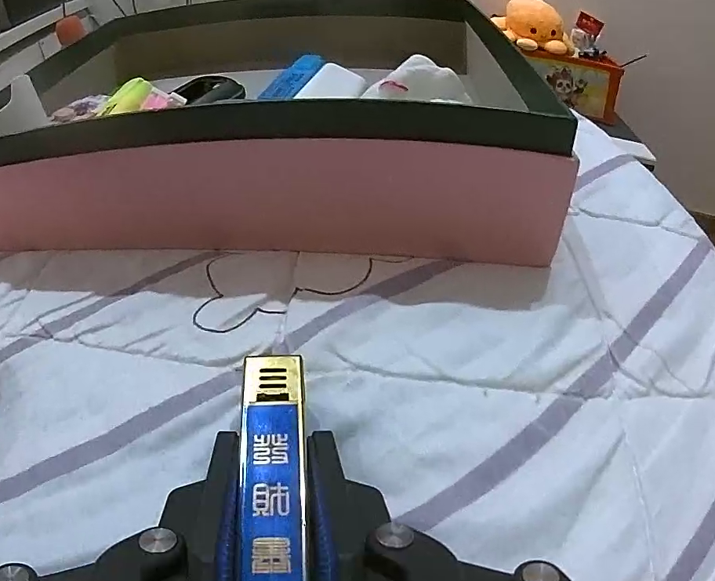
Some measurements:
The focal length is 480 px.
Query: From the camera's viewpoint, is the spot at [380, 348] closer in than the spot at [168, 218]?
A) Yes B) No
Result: A
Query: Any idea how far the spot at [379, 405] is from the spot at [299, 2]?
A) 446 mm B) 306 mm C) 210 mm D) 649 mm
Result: B
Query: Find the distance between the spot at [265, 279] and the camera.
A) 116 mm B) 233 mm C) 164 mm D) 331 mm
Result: C
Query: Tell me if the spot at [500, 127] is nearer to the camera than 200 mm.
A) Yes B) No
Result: A
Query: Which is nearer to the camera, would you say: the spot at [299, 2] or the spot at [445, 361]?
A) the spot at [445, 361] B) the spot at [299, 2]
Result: A
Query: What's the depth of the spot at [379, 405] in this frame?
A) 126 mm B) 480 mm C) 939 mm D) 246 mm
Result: A
